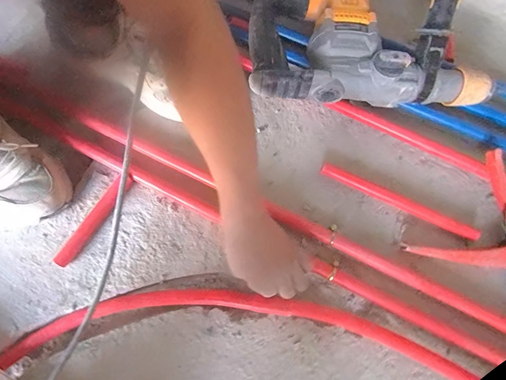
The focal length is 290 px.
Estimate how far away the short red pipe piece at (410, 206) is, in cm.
44.0
